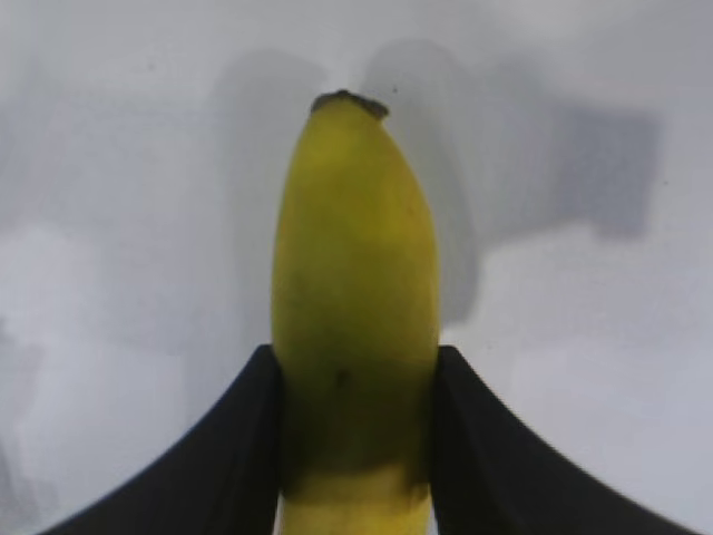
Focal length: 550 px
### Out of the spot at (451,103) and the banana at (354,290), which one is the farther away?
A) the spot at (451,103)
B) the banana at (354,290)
A

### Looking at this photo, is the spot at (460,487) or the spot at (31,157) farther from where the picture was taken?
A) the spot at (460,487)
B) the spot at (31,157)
B

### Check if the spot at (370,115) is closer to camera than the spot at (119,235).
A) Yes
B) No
A

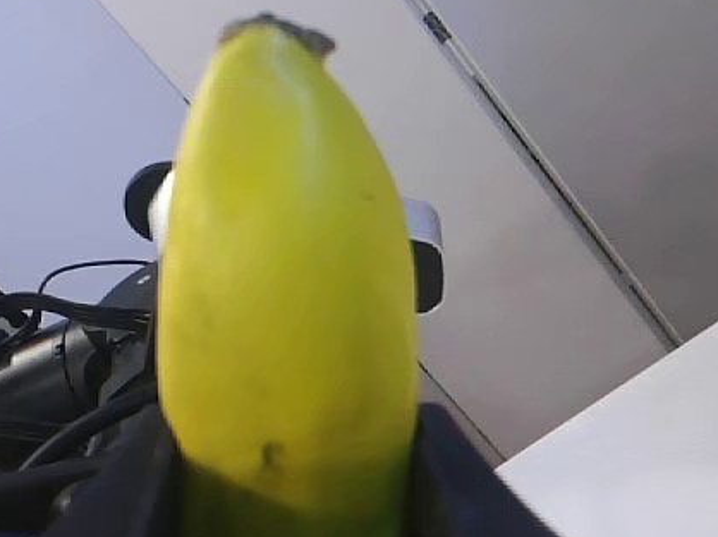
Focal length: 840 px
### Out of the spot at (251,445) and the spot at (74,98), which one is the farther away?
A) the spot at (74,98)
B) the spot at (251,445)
A

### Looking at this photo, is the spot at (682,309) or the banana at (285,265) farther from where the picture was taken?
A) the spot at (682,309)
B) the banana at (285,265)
A

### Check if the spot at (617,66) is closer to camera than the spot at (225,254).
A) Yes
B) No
B

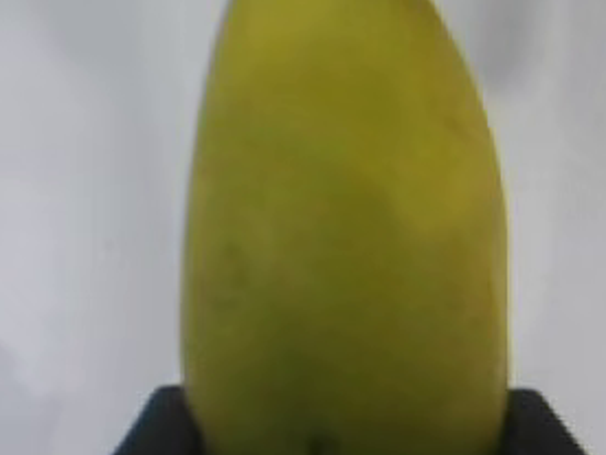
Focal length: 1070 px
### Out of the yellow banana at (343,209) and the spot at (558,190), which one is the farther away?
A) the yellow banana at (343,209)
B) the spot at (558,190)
B

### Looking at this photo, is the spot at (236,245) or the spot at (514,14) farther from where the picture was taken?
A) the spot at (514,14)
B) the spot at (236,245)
A

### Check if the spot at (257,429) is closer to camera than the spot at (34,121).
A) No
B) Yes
B

